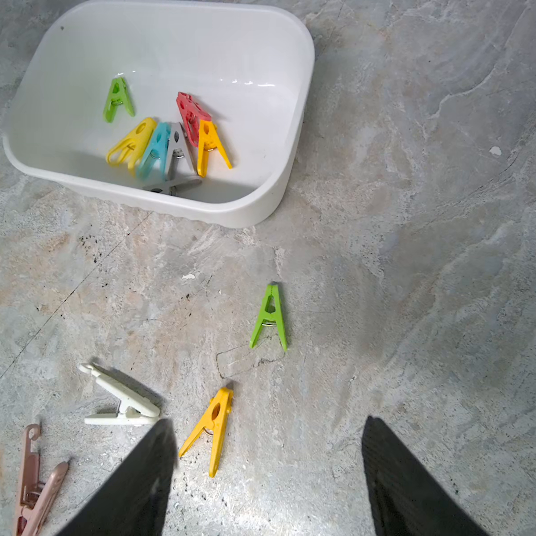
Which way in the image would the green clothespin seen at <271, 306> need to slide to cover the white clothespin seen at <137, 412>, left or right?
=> left
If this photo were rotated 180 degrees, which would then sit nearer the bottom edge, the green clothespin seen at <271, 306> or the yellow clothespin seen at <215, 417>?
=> the green clothespin
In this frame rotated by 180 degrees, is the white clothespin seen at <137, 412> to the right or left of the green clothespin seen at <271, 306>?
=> right
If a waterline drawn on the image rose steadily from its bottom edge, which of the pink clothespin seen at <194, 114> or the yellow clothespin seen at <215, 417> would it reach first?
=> the yellow clothespin
